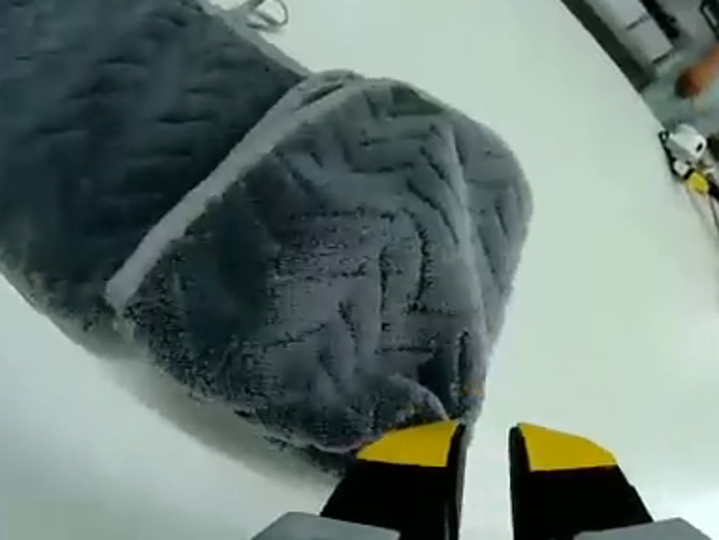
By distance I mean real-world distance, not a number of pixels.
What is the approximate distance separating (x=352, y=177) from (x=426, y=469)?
100mm

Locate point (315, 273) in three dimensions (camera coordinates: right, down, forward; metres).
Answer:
(-0.014, 0.001, 0.127)

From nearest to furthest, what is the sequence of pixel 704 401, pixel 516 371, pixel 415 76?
1. pixel 516 371
2. pixel 415 76
3. pixel 704 401

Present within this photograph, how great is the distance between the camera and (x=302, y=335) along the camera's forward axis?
0.406ft

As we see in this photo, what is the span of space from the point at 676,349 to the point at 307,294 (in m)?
0.411

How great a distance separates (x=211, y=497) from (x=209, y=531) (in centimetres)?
1.3

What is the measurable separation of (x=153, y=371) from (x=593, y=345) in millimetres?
274

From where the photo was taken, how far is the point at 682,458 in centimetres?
26.5

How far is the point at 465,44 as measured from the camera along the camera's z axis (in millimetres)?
313

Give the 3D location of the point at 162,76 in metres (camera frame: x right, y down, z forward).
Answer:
(-0.099, -0.084, 0.155)

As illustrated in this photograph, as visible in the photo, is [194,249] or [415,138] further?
[415,138]

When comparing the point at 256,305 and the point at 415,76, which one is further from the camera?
the point at 415,76

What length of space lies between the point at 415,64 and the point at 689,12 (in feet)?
8.270

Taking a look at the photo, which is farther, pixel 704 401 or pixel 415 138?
pixel 704 401

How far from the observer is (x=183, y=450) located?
0.404ft

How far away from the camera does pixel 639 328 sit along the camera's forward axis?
0.294 m

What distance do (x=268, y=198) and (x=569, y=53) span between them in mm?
578

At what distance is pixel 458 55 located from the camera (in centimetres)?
29.7

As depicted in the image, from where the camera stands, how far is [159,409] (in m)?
0.123

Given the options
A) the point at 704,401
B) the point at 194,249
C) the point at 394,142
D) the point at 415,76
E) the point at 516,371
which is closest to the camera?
the point at 194,249

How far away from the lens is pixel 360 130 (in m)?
0.153

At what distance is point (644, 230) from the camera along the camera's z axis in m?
0.380

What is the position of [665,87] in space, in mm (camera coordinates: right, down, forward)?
(1116, -708, 1067)
